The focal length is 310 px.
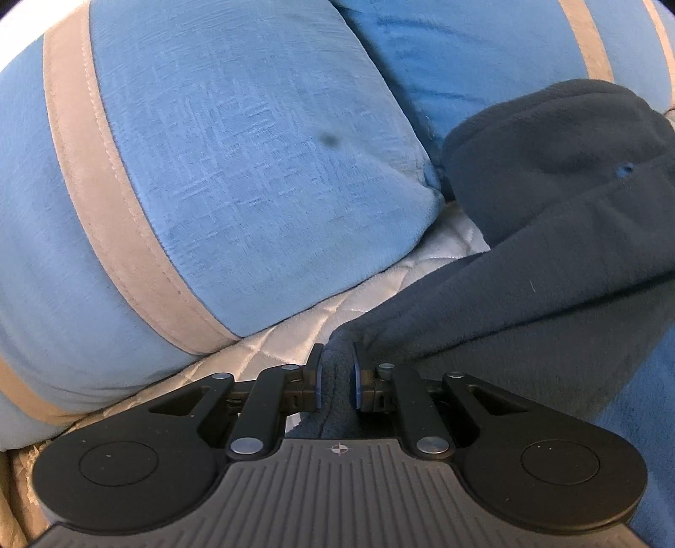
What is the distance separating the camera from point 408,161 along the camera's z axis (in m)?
0.23

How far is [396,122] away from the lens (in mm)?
230

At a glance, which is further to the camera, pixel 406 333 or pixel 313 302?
pixel 313 302

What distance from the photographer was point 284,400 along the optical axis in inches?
3.40

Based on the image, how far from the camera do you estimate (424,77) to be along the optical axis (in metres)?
0.21

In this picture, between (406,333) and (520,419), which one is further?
(406,333)

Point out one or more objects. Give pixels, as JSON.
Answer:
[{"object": "white quilted cover", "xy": [402, 275]}, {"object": "blue blanket", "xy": [633, 401]}, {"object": "dark navy fleece garment", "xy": [549, 261]}]

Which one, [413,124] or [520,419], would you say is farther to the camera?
[413,124]

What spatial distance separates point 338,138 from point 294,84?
54 millimetres

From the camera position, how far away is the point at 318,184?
0.22 metres

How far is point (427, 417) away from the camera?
0.07 metres

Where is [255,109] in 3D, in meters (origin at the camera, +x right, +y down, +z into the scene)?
(-0.059, -0.118, 0.190)

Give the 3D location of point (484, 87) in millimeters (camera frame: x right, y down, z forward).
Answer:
(125, -164, 211)

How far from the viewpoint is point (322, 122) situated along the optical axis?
20.5 centimetres

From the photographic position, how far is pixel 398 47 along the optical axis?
202mm

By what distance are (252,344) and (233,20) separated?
0.854 ft

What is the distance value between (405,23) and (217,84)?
16.0 centimetres

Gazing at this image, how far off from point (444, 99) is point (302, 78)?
0.384 ft
